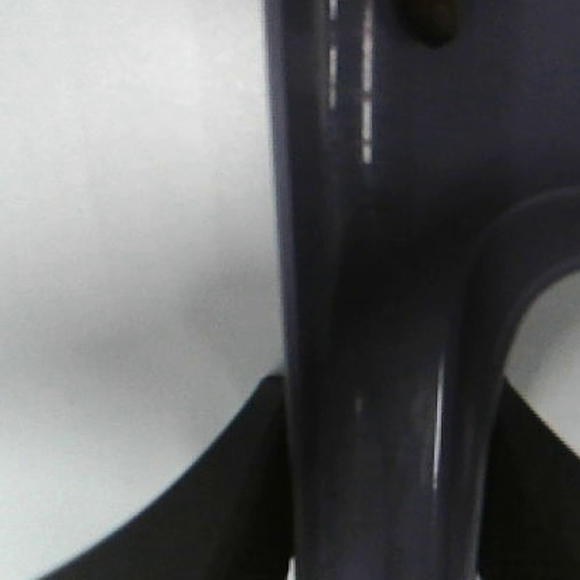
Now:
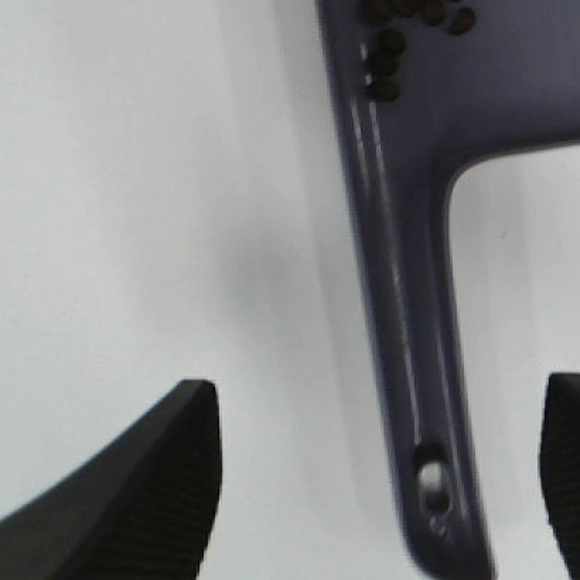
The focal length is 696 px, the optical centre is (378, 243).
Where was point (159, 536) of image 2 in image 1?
on the gripper
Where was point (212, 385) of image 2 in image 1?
on the gripper
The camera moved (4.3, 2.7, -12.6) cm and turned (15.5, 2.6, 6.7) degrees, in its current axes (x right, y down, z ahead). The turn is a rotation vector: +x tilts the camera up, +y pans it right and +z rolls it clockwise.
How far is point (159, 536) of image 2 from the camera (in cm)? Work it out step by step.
Match in image 1: it moves with the camera, so can't triangulate
Depth ≈ 9.1 cm
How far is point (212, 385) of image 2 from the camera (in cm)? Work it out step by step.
Match in image 1: it moves with the camera, so can't triangulate
Depth ≈ 11.5 cm
